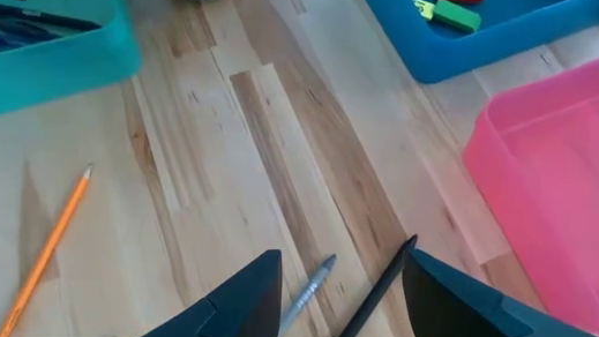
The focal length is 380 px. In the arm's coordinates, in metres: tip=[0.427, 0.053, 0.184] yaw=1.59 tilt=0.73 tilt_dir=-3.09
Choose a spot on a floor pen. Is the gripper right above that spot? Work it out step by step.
Floor pen: pixel (361, 317)
Going straight down, the gripper lands at: (332, 315)
Error right in the image ≈ 0.021 m
Error up in the image ≈ -0.002 m
Image right, in the arm's axes = (cos(yaw), sin(yaw)) = (cos(1.59), sin(1.59)) = (-0.019, 1.000)
Image up, in the arm's axes = (-sin(yaw), cos(yaw)) = (-1.000, -0.019)
Move = error right × image right + error up × image up = 0.021 × (-0.019, 1.000) + (-0.002) × (-1.000, -0.019) = (0.002, 0.021) m
Goal = tip + move = (0.427, 0.053) + (0.002, 0.021) = (0.429, 0.074) m
Distance to move = √(0.002² + 0.021²) = 0.021 m
Lined up (within 0.02 m)? 0.021 ≥ 0.02, so no
